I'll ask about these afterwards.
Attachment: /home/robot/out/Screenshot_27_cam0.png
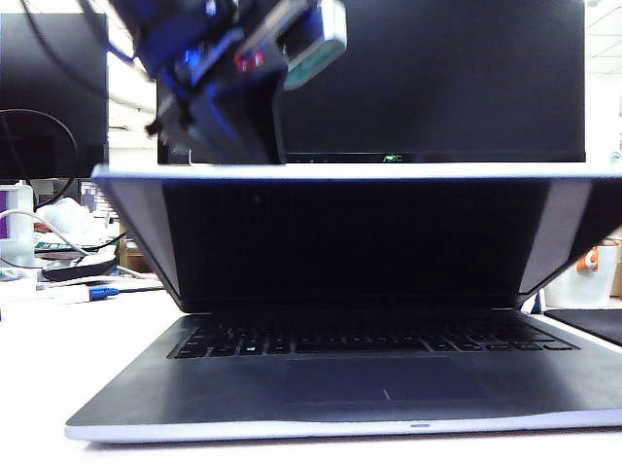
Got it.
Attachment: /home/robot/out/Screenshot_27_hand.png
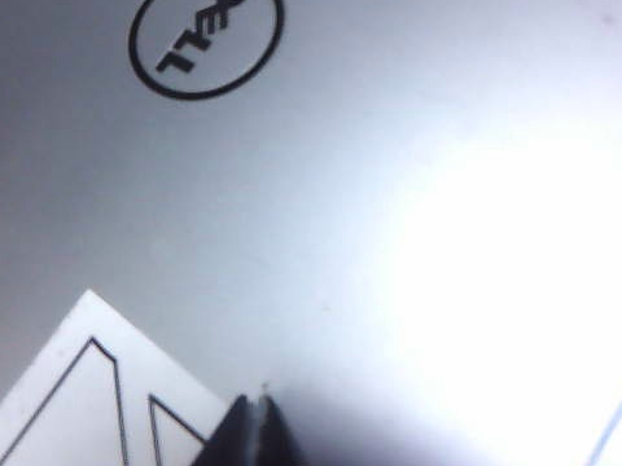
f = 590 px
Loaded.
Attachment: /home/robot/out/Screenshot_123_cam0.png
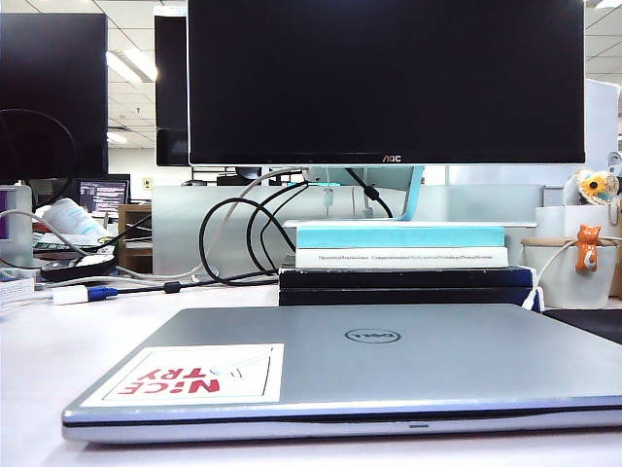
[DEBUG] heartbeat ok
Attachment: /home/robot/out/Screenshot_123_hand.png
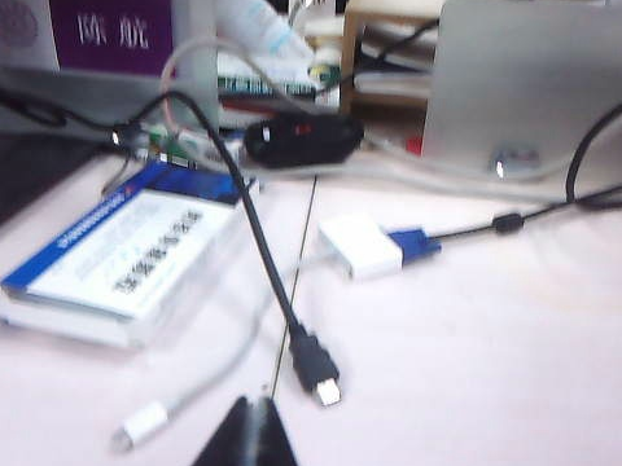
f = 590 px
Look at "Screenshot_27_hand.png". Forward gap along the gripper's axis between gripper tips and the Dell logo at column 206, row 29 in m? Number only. 0.088
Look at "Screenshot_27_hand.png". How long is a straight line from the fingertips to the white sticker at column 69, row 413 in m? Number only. 0.049
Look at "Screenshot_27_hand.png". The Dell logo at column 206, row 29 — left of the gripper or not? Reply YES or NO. YES
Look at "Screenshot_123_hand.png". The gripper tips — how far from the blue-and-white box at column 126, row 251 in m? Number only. 0.315
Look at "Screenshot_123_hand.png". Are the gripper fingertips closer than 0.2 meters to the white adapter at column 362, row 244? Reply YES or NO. NO
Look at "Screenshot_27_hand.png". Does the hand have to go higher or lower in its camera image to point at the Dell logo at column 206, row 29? up
